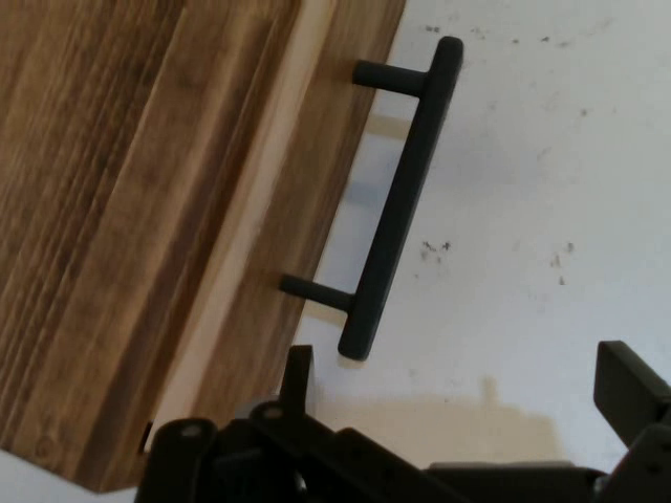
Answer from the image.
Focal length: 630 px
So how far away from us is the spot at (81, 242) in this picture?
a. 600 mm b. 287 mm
b. 287 mm
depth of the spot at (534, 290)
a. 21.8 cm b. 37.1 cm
b. 37.1 cm
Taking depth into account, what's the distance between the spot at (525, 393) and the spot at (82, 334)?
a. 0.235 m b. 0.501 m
a. 0.235 m
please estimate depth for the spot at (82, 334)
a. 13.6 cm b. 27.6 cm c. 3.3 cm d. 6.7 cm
b. 27.6 cm
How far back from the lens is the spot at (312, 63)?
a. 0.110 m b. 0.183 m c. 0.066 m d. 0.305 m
d. 0.305 m
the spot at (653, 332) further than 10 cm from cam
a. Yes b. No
a. Yes
